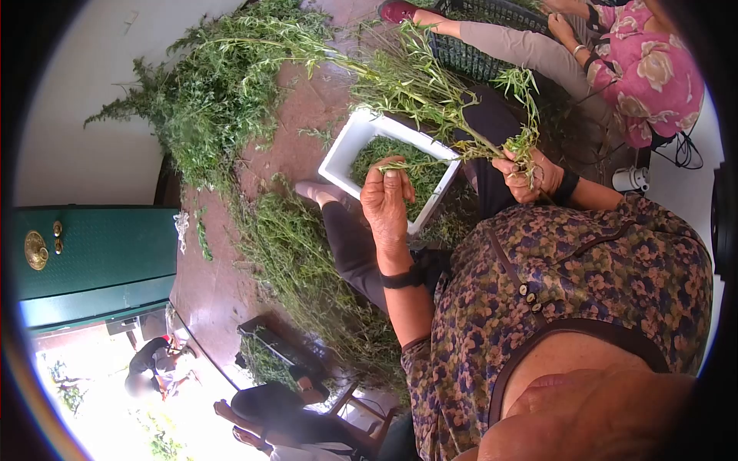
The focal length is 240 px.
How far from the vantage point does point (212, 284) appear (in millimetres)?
1350

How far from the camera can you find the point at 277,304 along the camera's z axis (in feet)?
3.755

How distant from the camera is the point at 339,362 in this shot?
1038 millimetres

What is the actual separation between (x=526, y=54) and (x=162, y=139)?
8.024 feet

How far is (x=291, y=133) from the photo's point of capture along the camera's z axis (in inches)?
43.82

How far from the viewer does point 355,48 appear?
92.3 centimetres

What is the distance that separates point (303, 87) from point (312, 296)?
1060 millimetres

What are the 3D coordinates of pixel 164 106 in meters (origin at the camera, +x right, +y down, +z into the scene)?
(-1.528, -0.857, 1.058)

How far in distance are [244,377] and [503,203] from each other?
6.344ft

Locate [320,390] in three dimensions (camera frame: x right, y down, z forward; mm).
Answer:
(-234, 765, 858)

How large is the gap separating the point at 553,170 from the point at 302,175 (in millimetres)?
1023

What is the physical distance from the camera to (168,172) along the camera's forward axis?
1.624 m

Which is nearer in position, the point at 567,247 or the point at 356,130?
the point at 567,247

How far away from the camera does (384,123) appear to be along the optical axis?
0.938 m

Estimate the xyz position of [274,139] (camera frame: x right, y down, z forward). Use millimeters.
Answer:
(-533, -453, 1159)

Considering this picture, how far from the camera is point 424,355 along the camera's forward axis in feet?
0.990

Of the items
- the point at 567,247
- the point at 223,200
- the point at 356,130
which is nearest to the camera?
the point at 567,247

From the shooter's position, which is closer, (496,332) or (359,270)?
(496,332)

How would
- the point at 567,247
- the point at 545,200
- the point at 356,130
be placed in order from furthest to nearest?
the point at 356,130, the point at 545,200, the point at 567,247

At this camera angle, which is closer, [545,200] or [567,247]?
[567,247]

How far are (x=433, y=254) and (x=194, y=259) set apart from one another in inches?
70.36

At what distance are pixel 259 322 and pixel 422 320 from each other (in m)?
1.172

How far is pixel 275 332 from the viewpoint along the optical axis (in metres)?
1.144
